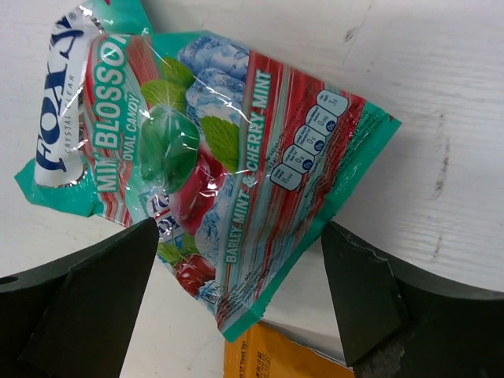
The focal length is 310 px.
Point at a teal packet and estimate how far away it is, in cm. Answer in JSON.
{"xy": [200, 134], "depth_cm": 12.4}
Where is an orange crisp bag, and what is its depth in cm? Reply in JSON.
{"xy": [263, 353], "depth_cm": 17.5}
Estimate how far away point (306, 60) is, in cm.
13.3
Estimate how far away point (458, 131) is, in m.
0.122
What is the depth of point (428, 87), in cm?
12.1
